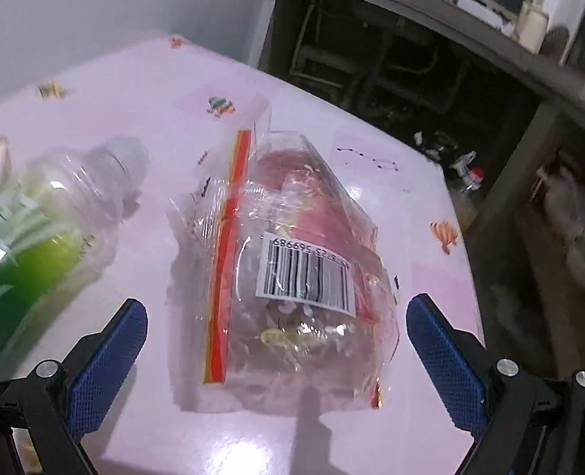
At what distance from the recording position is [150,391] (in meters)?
0.14

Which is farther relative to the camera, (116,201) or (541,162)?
(541,162)

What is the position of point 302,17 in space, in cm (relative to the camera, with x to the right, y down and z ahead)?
(6.2, -101.2, 123.5)

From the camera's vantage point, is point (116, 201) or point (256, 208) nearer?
point (256, 208)

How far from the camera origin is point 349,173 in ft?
1.12

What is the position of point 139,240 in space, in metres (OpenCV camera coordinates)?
(-0.103, 0.004, 0.201)

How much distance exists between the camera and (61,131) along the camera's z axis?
0.25 metres

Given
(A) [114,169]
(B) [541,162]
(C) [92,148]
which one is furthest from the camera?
(B) [541,162]

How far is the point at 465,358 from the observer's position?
0.07 meters

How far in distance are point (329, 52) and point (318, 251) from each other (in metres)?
1.54

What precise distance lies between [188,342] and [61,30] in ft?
1.58

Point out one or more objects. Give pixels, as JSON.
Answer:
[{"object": "crinkled clear bag", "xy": [287, 270]}]

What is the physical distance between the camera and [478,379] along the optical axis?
0.220 ft

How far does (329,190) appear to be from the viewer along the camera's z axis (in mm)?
173

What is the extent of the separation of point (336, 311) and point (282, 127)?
294 millimetres

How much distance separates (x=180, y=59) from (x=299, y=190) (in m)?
0.45

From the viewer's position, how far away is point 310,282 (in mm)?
127

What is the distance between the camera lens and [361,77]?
1313 millimetres
